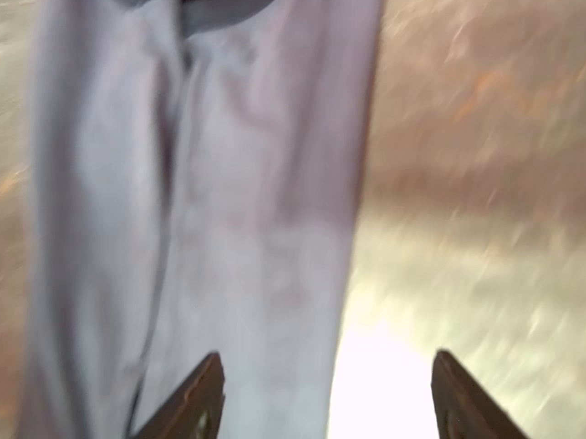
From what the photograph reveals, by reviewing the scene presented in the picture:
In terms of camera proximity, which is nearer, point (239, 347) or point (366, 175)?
point (366, 175)

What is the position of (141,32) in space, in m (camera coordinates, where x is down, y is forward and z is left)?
(-0.125, 0.221, 0.107)

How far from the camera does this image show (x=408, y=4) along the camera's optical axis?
0.523ft

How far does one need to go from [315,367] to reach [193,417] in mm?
121

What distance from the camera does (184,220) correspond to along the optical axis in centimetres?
21.4

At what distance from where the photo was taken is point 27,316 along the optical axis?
27.4 cm

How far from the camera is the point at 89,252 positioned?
246mm

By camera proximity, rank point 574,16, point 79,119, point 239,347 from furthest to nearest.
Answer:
1. point 79,119
2. point 239,347
3. point 574,16

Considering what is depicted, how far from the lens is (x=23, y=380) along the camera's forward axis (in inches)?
10.94

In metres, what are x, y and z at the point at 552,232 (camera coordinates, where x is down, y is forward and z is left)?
(0.006, 0.142, -0.131)

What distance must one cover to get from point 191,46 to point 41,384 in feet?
0.883

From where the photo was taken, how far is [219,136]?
0.665 ft

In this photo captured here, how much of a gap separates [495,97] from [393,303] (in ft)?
0.388

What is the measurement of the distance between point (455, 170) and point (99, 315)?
25.9 cm

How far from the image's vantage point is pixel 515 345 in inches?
5.97

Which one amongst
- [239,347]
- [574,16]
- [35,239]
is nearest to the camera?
[574,16]

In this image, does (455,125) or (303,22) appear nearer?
(455,125)

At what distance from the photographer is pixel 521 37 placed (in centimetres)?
14.1

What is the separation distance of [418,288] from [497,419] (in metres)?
0.105

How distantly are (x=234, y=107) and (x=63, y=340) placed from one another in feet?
0.697

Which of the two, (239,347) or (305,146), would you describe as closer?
(305,146)

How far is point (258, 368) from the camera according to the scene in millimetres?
202

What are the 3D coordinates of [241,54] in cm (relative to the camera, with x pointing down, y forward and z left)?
(-10.0, 19.5, 3.3)
